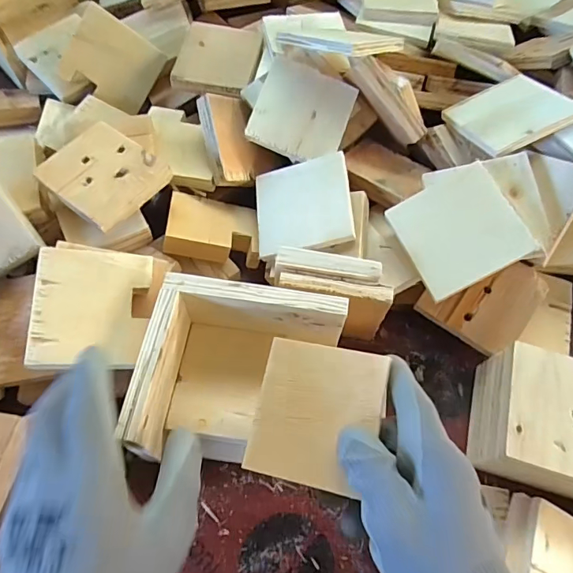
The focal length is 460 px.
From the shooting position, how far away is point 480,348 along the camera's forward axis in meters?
0.401

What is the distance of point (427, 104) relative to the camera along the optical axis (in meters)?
0.498

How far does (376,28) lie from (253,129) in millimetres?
220

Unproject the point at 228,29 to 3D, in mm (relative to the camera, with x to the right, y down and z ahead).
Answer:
(-66, -293, 521)

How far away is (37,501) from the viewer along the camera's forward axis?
233mm

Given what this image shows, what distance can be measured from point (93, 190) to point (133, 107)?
0.177 metres

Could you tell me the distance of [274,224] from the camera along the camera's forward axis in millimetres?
432

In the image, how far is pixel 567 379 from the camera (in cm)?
34.6

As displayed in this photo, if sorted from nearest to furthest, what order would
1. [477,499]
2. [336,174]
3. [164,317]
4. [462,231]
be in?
1. [477,499]
2. [164,317]
3. [462,231]
4. [336,174]

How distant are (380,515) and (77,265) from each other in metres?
0.277

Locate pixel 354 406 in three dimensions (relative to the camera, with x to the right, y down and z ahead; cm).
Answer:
(4.5, 7.9, 29.8)

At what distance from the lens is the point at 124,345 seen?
349mm

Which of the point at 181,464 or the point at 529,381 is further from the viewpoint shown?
the point at 529,381

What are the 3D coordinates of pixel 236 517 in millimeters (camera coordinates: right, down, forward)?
(-39, 181, 358)

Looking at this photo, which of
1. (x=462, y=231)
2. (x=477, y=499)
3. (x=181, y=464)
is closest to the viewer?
(x=477, y=499)

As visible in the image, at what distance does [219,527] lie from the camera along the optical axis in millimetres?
354

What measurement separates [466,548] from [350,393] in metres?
0.106

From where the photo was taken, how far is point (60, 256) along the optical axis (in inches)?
13.88

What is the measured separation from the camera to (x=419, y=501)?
24.1 cm

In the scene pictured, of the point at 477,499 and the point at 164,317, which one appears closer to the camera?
the point at 477,499

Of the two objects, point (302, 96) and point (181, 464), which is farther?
point (302, 96)

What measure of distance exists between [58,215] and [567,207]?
450 millimetres

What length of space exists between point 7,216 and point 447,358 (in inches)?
16.05
